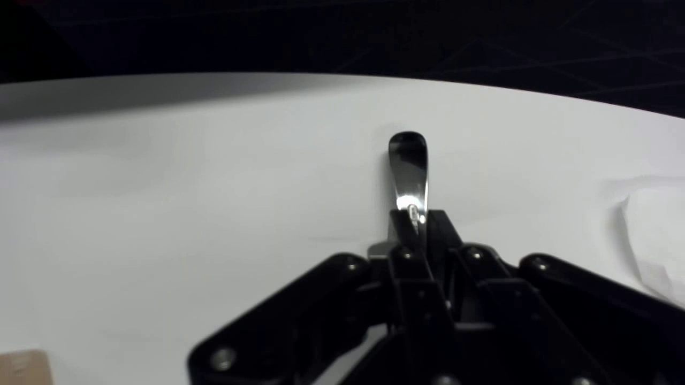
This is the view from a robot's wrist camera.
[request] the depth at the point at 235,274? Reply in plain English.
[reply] The camera sees the point at 235,274 at a depth of 18.0 centimeters.
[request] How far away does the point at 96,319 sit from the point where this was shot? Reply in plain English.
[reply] In camera coordinates, the point at 96,319 has a depth of 17.0 centimeters.
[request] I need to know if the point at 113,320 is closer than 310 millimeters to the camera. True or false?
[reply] true
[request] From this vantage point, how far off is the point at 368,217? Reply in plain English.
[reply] The estimated depth of the point at 368,217 from the camera is 19.4 centimeters.
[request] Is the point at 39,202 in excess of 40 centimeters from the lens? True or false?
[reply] false
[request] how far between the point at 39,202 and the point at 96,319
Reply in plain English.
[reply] Taking depth into account, the point at 39,202 and the point at 96,319 are 6.1 centimeters apart.
